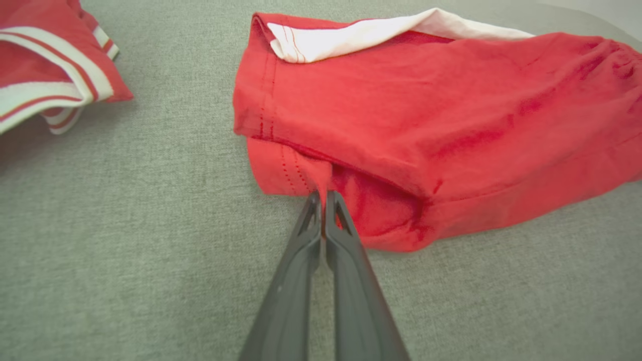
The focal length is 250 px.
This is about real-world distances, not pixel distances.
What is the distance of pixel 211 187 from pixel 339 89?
8.5 cm

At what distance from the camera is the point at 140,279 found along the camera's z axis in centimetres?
9.1

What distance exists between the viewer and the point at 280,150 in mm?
102

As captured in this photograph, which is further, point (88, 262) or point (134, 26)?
point (134, 26)

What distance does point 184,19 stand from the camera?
0.19 meters

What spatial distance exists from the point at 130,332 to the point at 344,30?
185 mm

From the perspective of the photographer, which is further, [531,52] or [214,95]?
[531,52]

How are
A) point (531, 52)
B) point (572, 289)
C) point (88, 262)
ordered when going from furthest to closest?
point (531, 52) > point (572, 289) > point (88, 262)

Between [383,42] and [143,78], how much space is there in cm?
15.5

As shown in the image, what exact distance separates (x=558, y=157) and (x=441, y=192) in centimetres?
7.0

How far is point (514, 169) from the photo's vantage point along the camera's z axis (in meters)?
0.11

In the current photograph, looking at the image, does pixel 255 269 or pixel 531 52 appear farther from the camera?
pixel 531 52

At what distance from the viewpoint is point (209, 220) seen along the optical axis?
4.08 inches

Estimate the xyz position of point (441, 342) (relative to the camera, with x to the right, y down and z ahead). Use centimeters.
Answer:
(4.9, 6.8, 9.5)

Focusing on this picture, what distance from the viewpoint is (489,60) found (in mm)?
163

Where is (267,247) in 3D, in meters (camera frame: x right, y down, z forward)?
(-0.022, 0.031, 0.101)

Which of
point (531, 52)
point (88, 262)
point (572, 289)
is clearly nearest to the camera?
point (88, 262)

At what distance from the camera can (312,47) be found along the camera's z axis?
14.6 centimetres

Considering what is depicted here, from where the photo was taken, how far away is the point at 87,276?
0.09 metres

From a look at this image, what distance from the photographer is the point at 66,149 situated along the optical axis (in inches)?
4.42

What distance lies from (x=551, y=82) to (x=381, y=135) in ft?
0.40

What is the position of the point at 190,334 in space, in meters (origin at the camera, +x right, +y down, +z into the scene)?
(-0.046, 0.058, 0.085)

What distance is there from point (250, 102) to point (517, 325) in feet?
0.50
